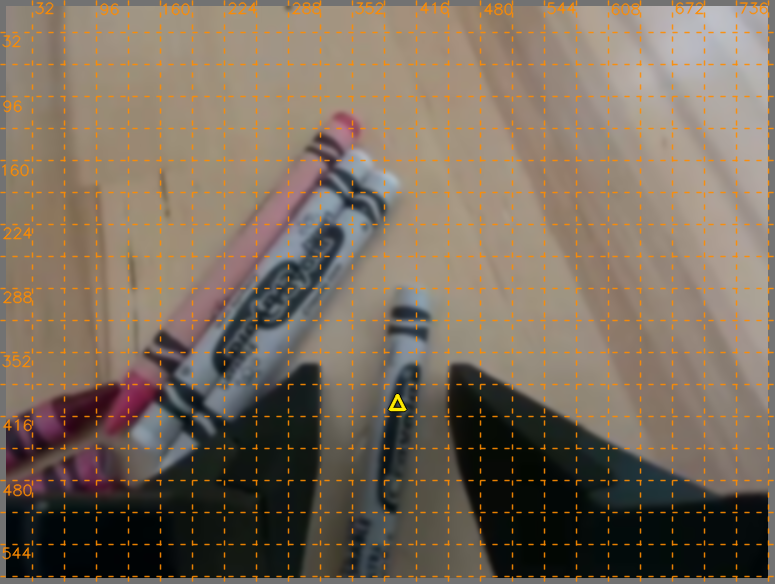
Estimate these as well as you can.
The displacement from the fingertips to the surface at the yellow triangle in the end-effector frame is 0.0 inches right, 0.1 inches down and 0.2 inches back.
